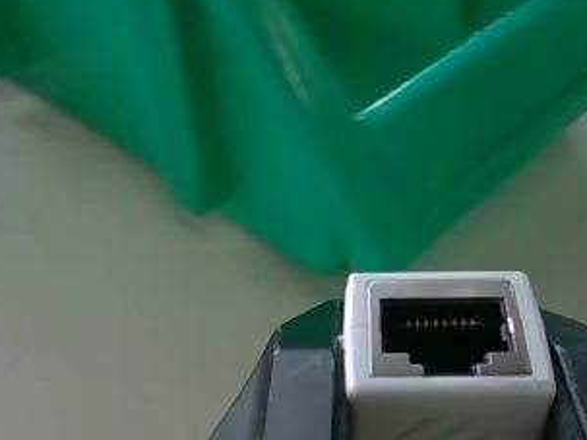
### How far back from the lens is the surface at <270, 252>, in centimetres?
Roughly 16.8 centimetres.

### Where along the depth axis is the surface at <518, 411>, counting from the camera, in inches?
2.7 inches or so.

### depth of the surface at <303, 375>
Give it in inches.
Roughly 2.8 inches.

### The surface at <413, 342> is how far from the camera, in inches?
That's 3.1 inches.

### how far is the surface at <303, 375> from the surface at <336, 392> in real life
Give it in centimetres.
0.4 centimetres

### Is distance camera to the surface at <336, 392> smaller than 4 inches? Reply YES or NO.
YES

